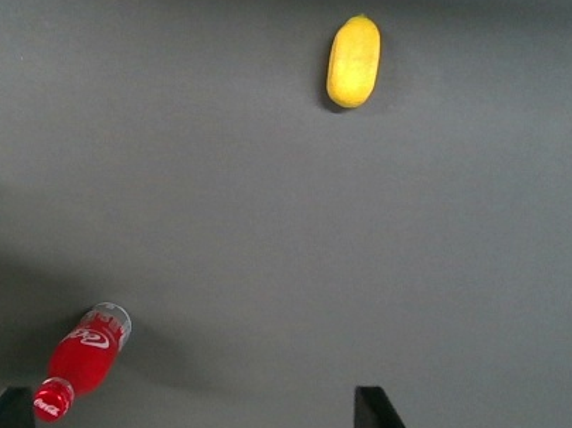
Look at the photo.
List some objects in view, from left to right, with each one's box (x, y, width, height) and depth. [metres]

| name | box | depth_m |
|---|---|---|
| red coca-cola bottle | [34, 302, 97, 120] | 0.478 |
| yellow toy corn | [326, 16, 54, 93] | 0.522 |

